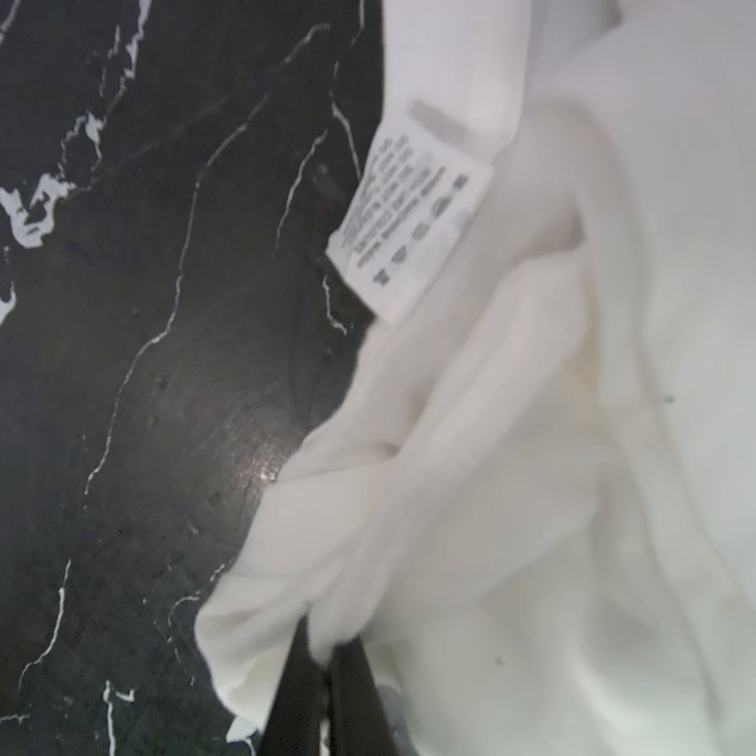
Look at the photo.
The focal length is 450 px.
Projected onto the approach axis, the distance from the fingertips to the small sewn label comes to 39 millimetres.
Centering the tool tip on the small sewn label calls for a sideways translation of 20 millimetres right.
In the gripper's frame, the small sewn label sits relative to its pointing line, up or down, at 81 millimetres up.
